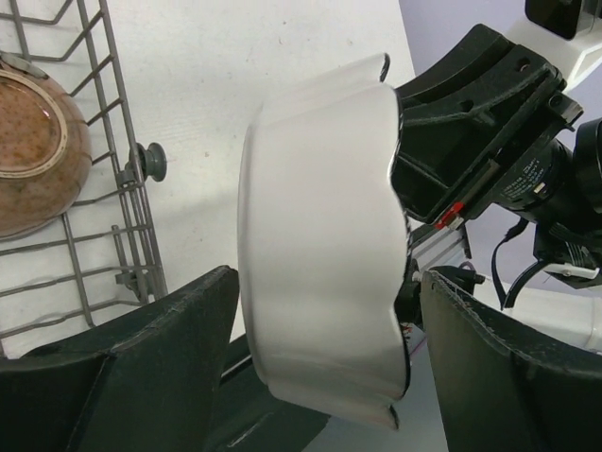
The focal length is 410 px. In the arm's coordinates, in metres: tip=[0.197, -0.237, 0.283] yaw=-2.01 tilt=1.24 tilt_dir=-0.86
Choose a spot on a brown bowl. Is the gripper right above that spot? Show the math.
Brown bowl: at (17, 147)
Going straight down, the gripper lands at: (77, 285)
Gap right in the image ≈ -0.062 m
Gap up in the image ≈ 0.082 m
Image right, in the arm's axes = (cos(yaw), sin(yaw)) = (cos(-2.01), sin(-2.01)) = (-0.425, -0.905)
Image up, in the arm's axes = (-sin(yaw), cos(yaw)) = (0.905, -0.425)
Move = gap right × image right + gap up × image up = -0.062 × (-0.425, -0.905) + 0.082 × (0.905, -0.425) = (0.101, 0.021) m
Target = tip + move = (0.197, -0.237) + (0.101, 0.021) = (0.298, -0.216) m
Length of the move = √(0.101² + 0.021²) = 0.103 m
Lined up (within 0.02 m)? 0.103 ≥ 0.02, so no
